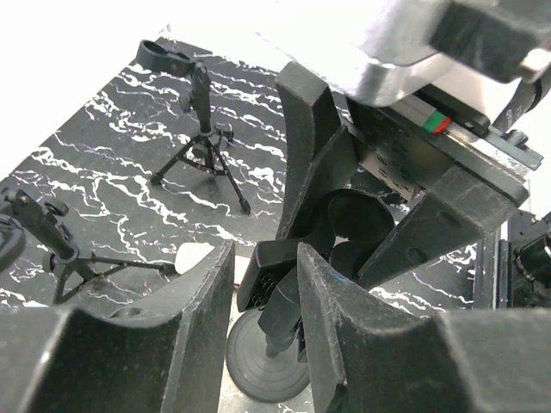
[request] In the approach direction, what's the distance between the fingertips and the tripod stand near (156, 59)?
[reply] In the pointing direction, the distance still to close between the jaws and the tripod stand near (156, 59) is 247 mm.
[request] Is the tripod stand near (156, 59) leftward or rightward of the gripper?
[reply] From the hand's current position, the tripod stand near (156, 59) is to the left.
[request] How far must the end effector move forward until its tips are level with the round-based stand near (269, 379)?
[reply] Along the tool axis, the round-based stand near (269, 379) sits beyond the tool tip by 17 mm.
